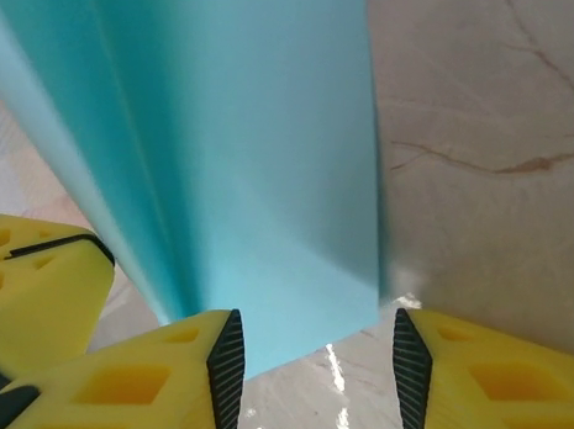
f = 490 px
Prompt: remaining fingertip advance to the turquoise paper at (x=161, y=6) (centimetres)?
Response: 3.4 cm

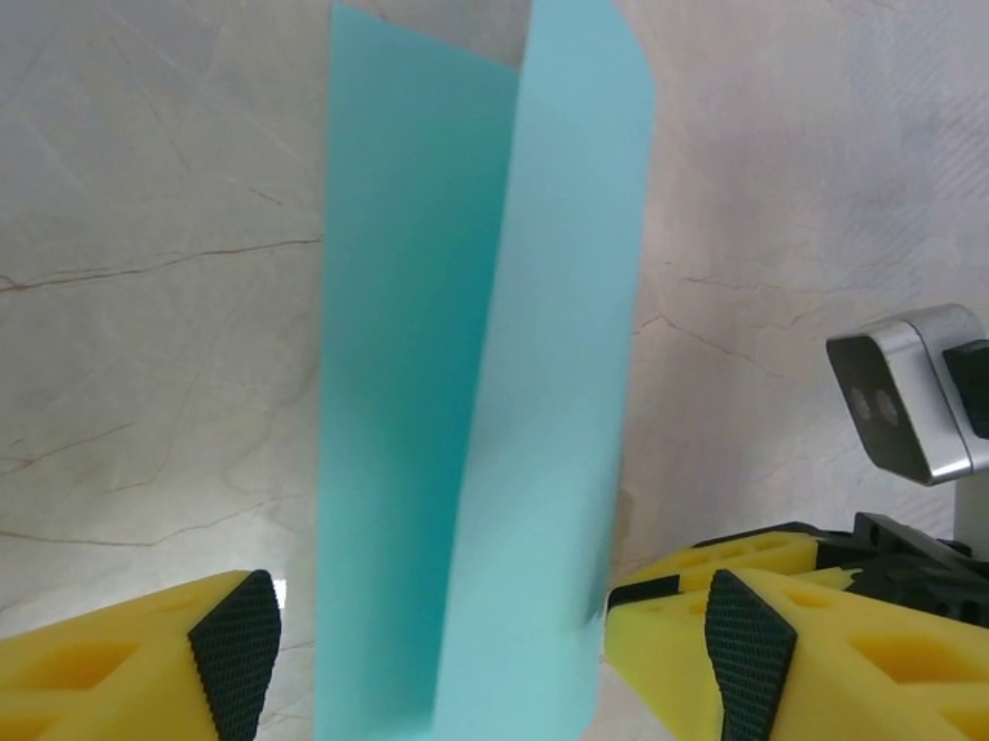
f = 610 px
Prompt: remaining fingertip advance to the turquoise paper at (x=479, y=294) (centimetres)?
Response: 7.9 cm

